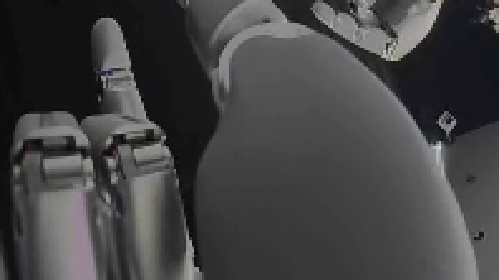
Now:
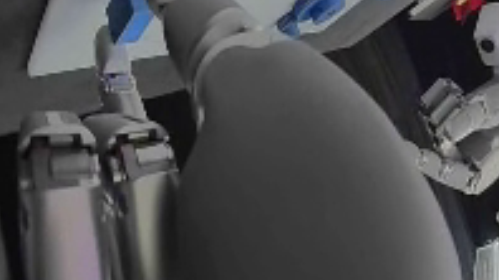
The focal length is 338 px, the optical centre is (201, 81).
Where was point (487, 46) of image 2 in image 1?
out of view
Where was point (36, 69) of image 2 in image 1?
out of view
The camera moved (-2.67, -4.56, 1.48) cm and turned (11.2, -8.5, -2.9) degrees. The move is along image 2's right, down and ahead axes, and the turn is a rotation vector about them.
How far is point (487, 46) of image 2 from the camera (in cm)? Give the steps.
In image 1: out of view, so can't triangulate
Depth ≈ 29.1 cm
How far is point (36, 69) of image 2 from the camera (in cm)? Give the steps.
In image 1: out of view, so can't triangulate
Depth ≈ 18.6 cm
